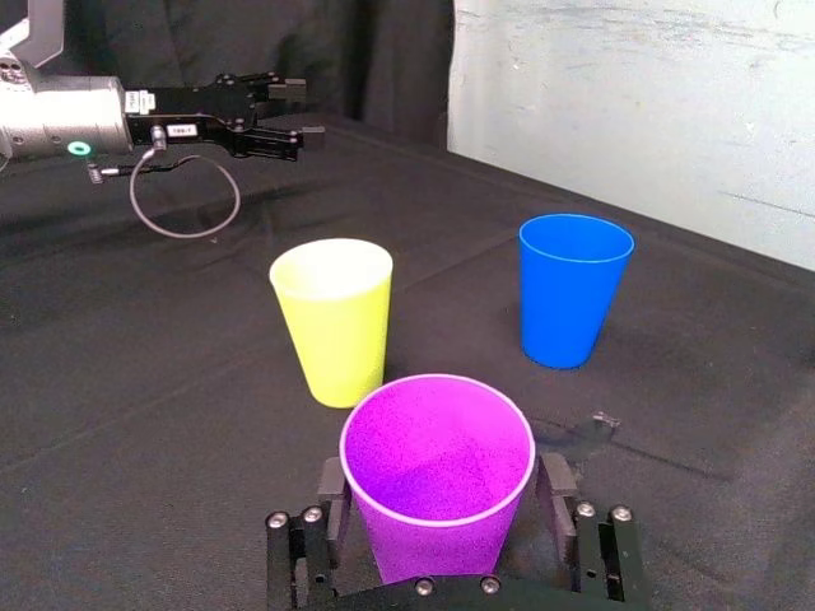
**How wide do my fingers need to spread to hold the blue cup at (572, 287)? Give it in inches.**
2.1

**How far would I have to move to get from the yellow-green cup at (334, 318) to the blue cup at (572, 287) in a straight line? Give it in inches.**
5.1

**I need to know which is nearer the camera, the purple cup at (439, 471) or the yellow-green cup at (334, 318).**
purple cup

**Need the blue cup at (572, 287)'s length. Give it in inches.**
3.8

